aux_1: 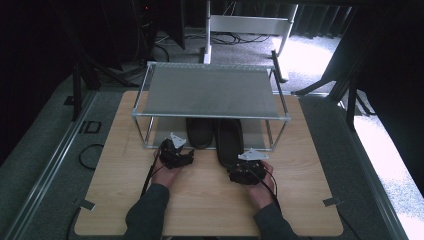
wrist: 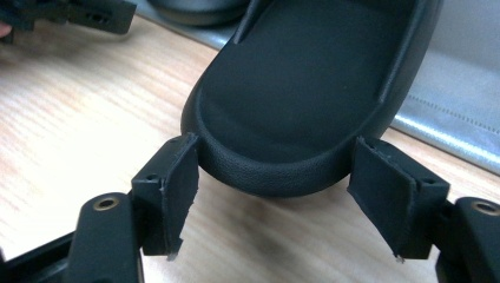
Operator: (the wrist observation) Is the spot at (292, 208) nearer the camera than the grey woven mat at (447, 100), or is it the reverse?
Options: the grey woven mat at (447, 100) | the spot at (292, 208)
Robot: the spot at (292, 208)
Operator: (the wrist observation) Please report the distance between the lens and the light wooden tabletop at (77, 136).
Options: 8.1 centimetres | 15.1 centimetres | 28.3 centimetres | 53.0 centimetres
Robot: 15.1 centimetres
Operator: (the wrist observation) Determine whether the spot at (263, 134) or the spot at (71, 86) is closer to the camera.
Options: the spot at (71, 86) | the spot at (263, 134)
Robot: the spot at (263, 134)
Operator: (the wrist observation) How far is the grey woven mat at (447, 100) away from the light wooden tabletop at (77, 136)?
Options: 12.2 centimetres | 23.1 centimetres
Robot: 23.1 centimetres
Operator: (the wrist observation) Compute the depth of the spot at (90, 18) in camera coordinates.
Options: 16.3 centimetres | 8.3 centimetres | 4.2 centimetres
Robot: 16.3 centimetres
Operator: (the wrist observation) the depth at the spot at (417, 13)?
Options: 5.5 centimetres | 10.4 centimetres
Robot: 10.4 centimetres
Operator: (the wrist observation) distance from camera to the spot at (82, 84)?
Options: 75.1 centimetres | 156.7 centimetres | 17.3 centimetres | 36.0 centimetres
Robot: 17.3 centimetres
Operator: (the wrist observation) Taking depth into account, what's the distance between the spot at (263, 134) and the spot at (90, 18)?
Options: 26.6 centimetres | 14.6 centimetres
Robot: 14.6 centimetres
